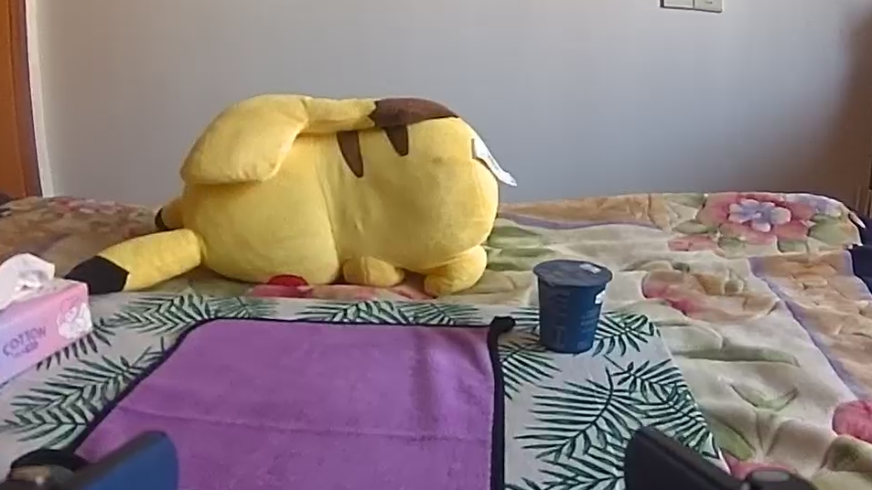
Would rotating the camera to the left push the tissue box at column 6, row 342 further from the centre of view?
no

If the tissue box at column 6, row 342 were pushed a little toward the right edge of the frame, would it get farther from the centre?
no

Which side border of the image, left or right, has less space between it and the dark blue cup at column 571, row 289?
right

